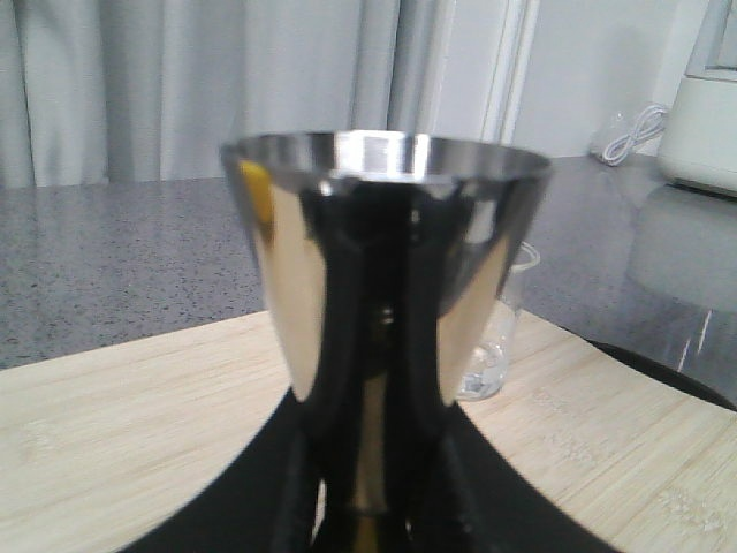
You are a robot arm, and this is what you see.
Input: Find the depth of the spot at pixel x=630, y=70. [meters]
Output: About 1.092 meters.
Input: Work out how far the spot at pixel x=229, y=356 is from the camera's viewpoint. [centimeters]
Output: About 24.4 centimeters.
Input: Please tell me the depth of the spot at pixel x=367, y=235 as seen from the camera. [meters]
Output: About 0.064 meters.
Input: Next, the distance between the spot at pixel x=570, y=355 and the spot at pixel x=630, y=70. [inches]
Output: About 38.7 inches.
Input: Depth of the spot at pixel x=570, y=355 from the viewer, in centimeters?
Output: About 28.7 centimeters.
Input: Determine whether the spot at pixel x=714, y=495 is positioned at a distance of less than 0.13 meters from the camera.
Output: No.
